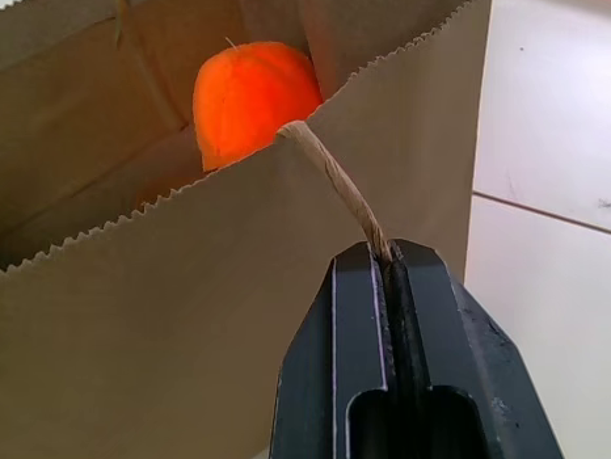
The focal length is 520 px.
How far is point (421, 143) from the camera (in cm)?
12.7
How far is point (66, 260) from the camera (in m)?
0.087
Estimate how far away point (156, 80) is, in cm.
23.5
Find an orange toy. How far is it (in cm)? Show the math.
Pixel: (255, 95)
Edge pixels: (193, 119), (311, 65)
Size in pixels = √((311 − 193)² + (119 − 65)²) = 130 px
True size ≈ 5.0 cm
Depth = focal length × true size ÷ size in pixels = 520 × 5.0 ÷ 130 = 20.0 cm
